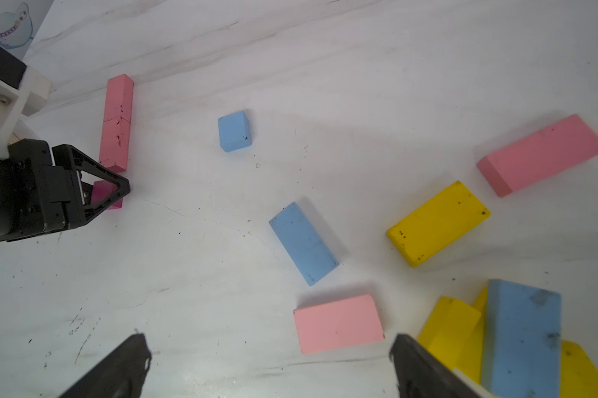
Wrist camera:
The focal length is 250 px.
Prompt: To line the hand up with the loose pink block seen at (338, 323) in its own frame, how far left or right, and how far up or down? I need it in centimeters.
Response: 5.1 cm to the right, 6.5 cm down

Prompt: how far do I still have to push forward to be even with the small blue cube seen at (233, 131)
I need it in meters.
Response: 0.195 m

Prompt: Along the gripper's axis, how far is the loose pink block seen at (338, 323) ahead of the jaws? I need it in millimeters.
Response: 68 mm

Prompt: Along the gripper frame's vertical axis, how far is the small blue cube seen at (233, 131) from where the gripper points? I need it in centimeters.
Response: 4.0 cm up

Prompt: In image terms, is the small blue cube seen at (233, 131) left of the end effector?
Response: yes

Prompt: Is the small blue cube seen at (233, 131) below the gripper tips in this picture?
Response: no

